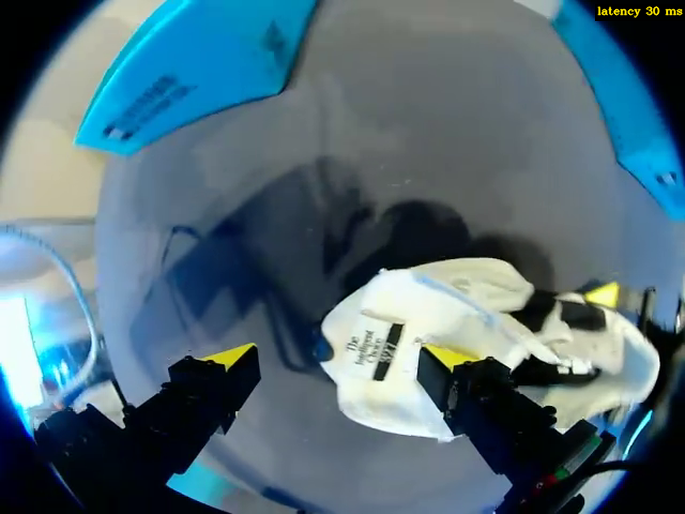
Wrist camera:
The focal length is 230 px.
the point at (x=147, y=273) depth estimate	23.5 cm
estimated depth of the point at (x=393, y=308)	12.0 cm
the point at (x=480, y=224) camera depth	14.5 cm
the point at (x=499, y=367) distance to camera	6.2 cm
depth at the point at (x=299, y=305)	18.2 cm
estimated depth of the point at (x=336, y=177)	16.7 cm
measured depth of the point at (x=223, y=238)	19.5 cm
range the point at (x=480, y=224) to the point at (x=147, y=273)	39.3 cm
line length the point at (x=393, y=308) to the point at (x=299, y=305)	8.9 cm
